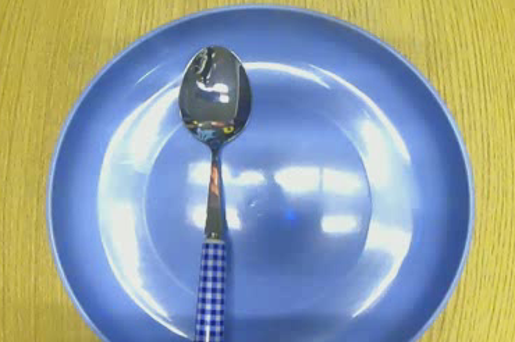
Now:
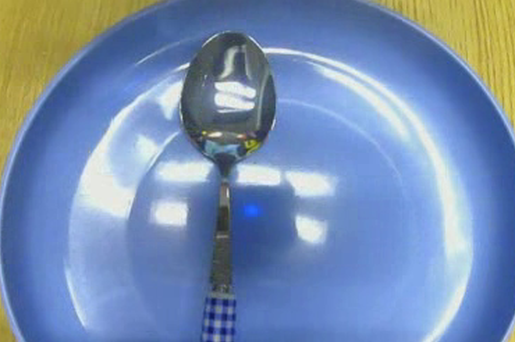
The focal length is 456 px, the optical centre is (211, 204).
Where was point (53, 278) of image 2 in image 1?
[94, 248]
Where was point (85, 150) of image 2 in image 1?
[111, 147]
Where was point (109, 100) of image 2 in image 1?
[126, 107]
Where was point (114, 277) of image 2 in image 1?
[141, 246]
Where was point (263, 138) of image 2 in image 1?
[242, 125]
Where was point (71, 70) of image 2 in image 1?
[96, 86]
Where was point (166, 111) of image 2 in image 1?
[169, 111]
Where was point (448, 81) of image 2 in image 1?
[391, 70]
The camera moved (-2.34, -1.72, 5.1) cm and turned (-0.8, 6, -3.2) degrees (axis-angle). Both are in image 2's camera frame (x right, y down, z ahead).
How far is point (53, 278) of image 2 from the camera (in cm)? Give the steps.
Match in image 1: (94, 248)
Lens distortion: too large to triangulate
Depth by eye ~ 16.0 cm
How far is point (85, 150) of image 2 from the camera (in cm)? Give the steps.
Match in image 1: (111, 147)
Lens distortion: too large to triangulate
Depth by eye ~ 16.4 cm
